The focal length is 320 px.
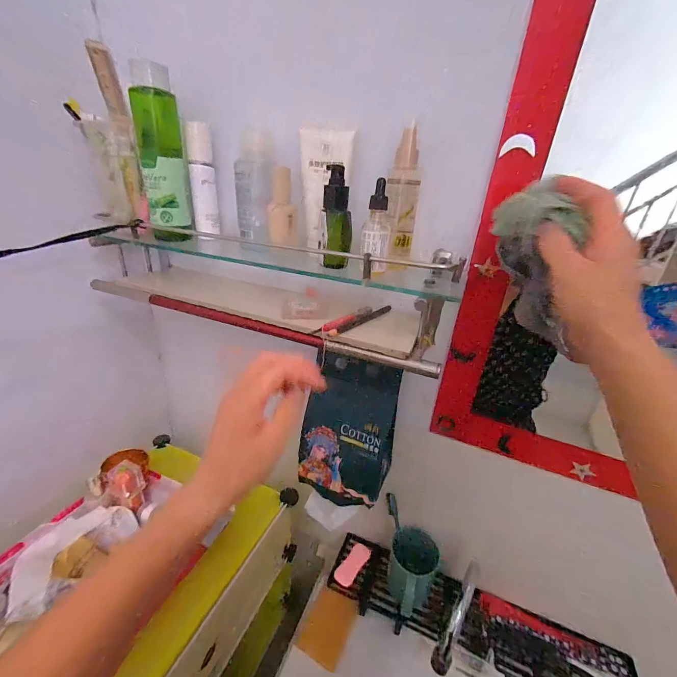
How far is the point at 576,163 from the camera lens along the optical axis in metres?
0.568

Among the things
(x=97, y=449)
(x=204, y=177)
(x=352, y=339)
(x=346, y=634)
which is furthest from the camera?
(x=97, y=449)

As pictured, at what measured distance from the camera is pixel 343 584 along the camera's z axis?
0.595 metres

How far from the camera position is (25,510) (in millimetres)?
575

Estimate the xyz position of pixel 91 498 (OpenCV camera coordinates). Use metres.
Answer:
(-0.416, 0.270, 0.546)

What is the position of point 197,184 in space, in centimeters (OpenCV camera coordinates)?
(-21.1, -22.9, 48.4)

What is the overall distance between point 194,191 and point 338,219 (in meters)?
0.248

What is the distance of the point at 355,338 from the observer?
39.1 centimetres

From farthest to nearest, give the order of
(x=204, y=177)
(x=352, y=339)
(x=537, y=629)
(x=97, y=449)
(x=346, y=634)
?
1. (x=97, y=449)
2. (x=346, y=634)
3. (x=537, y=629)
4. (x=204, y=177)
5. (x=352, y=339)

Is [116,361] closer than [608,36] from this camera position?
No

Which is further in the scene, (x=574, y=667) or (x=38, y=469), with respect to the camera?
(x=38, y=469)

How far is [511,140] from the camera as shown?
0.356 metres

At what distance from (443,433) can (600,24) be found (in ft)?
2.195

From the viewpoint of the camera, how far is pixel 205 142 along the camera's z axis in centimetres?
47.0

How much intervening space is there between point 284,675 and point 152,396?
584mm

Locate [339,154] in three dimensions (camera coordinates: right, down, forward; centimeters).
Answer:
(0.1, -23.2, 41.0)

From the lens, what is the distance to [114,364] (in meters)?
0.665

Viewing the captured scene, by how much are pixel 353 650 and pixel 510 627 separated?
28.0 cm

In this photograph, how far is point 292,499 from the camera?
0.638 meters

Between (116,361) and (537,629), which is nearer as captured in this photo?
(537,629)

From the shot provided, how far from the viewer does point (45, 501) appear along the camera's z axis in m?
0.599

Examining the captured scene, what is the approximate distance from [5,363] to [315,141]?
587 millimetres

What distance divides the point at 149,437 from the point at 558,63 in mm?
920
